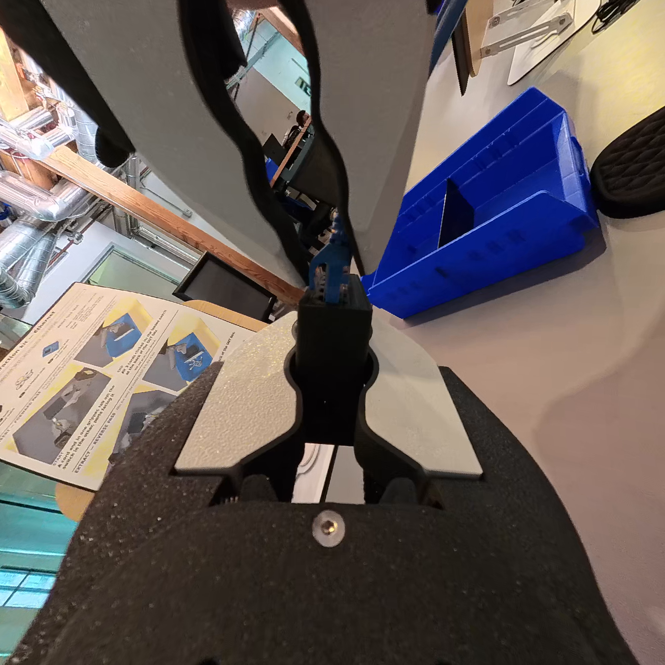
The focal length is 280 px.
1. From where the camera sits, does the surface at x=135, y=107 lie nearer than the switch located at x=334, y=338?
yes
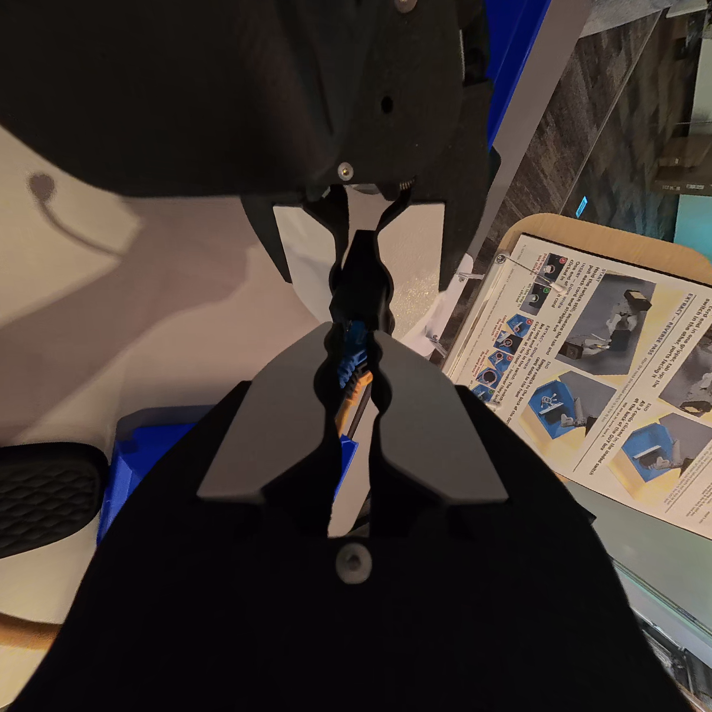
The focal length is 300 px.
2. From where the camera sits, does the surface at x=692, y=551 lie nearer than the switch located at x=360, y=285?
no
